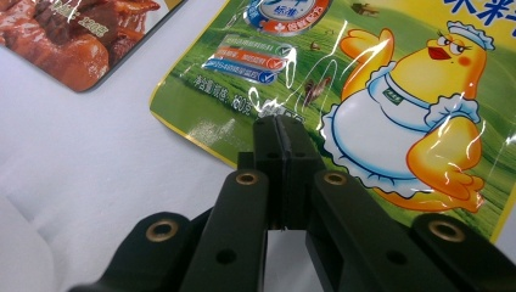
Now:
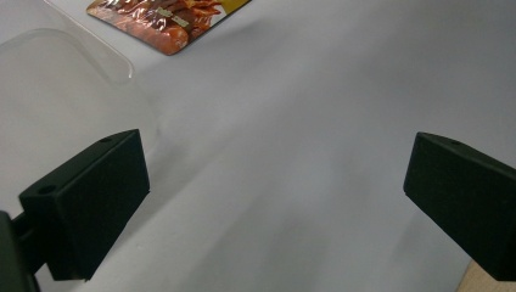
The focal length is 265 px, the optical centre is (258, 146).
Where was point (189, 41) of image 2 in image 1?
[111, 65]
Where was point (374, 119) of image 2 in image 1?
hidden
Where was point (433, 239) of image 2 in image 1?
out of view
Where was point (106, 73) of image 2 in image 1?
out of view
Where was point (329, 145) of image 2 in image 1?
hidden
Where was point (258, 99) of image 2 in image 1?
hidden
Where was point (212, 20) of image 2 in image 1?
[146, 21]
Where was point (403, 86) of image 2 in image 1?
hidden
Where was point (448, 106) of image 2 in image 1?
out of view
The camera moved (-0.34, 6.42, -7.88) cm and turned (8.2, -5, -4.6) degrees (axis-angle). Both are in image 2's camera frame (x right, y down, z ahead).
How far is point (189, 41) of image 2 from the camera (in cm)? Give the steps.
Match in image 1: (111, 65)
Lens distortion: small
Corrected for the turn = (111, 65) rotated by (-8.2, 5, 4.6) degrees = (149, 98)
Parallax in y = 98 - 41 = 57 px
Pixels from centre = 98 - 146 = -48 px
Depth = (focal length * move down - pixels from centre * move ahead) / parallax = (265 * 6.42 - (-48) * (-7.88)) / 57 = (1701.3 - 378.24) / 57 = 1323.06 / 57 = 23.2 cm
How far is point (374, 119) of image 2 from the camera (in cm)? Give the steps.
Match in image 1: hidden, so can't triangulate
Depth: about 17.0 cm
